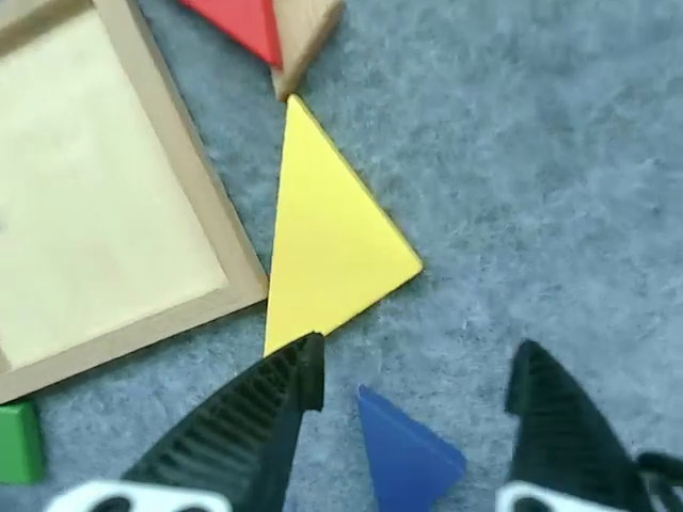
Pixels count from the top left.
**Question:** Which is farther out, the spot at [639, 181] or the spot at [248, 332]?
**Answer:** the spot at [248, 332]

**Question:** Along the viewing direction, how far away is the spot at [425, 218], in inches? Roughly is fine.
**Answer:** roughly 6 in

**Question:** What's the distance between the spot at [200, 216] and the spot at [248, 332], in inches? Roughly is fine.
**Answer:** roughly 2 in

**Question:** Distance of the spot at [641, 92] from the lens, in inches? Roughly is fine.
**Answer:** roughly 6 in

**Question:** The spot at [425, 218] from the spot at [641, 92], distance, in inches? Roughly is fine.
**Answer:** roughly 3 in

